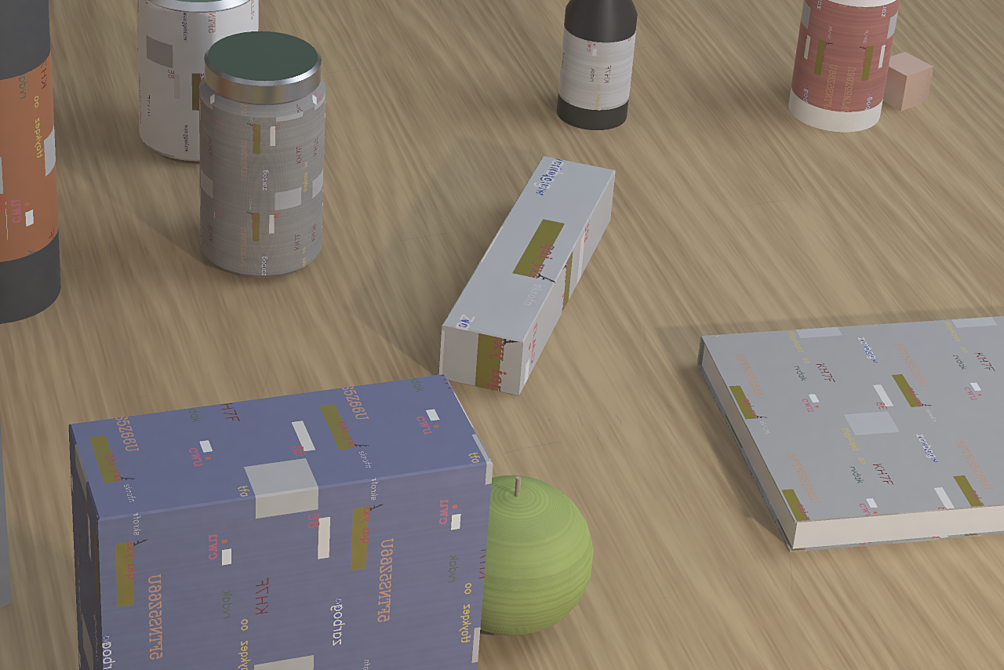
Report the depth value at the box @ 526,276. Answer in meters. 1.33 m
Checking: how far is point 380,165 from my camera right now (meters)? 1.50 m
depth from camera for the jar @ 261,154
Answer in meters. 1.32 m
